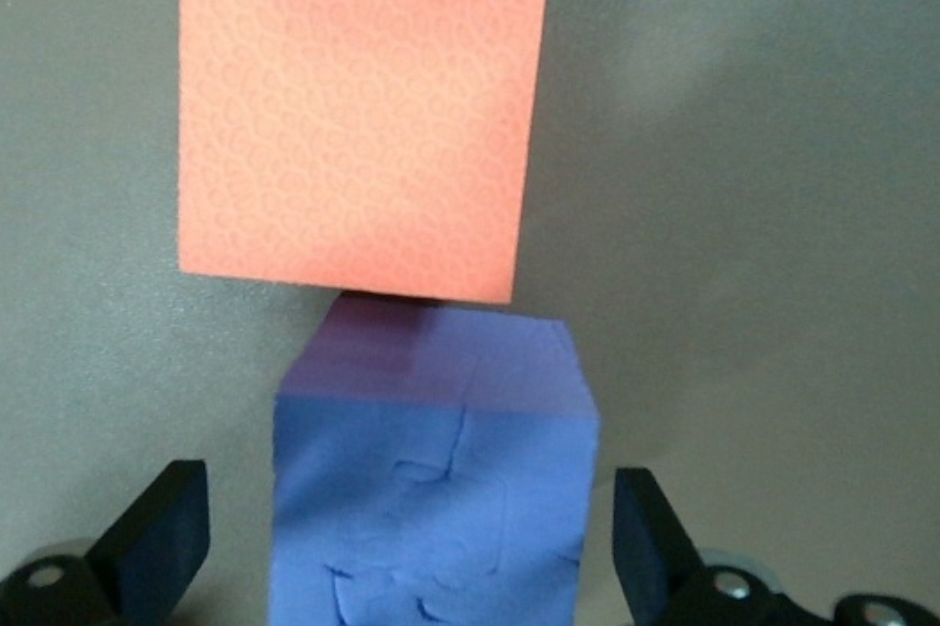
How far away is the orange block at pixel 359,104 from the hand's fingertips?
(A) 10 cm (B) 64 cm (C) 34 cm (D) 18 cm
(A) 10 cm
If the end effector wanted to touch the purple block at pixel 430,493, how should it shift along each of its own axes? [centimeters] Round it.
right by 1 cm, up by 2 cm and back by 3 cm
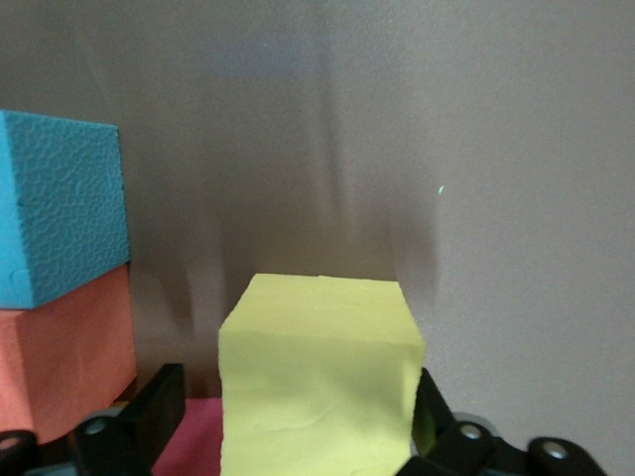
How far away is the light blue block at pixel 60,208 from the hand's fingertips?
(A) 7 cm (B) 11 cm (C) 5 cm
(B) 11 cm
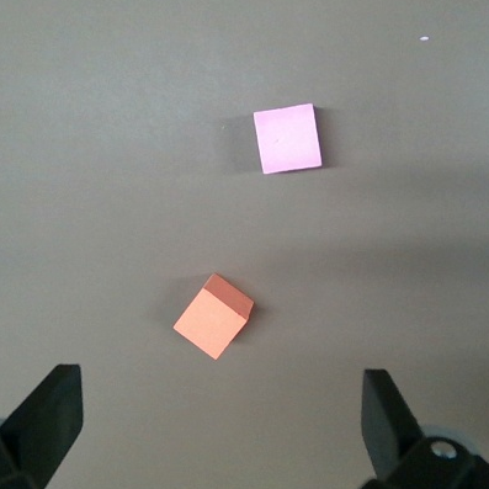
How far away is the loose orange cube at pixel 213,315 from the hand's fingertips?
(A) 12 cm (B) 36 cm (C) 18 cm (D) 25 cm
(B) 36 cm
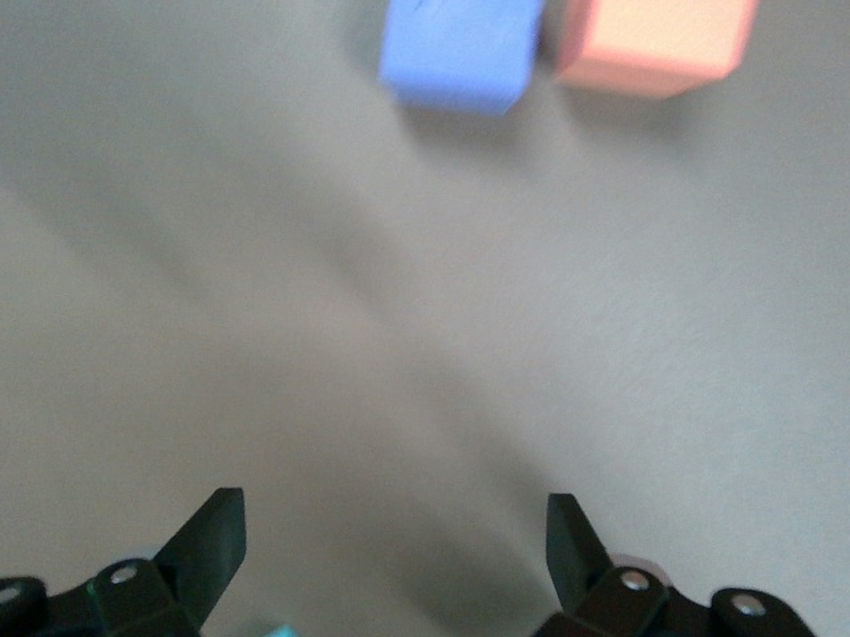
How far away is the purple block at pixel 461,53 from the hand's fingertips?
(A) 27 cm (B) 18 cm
(B) 18 cm
